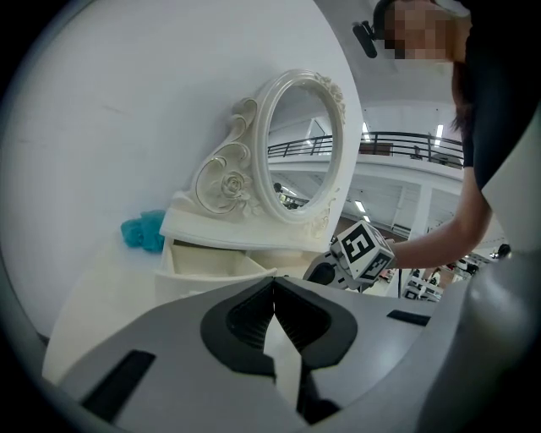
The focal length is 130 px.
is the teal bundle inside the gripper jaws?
no, it's off to the left

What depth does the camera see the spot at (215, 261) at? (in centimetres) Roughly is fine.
23

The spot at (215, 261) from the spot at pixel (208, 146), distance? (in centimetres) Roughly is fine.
27

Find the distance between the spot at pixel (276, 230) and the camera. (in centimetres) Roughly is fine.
46

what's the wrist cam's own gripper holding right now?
nothing, it's empty

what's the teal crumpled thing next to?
It's next to the white vanity, against the white wall.

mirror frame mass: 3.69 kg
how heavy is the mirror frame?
3.69 kg

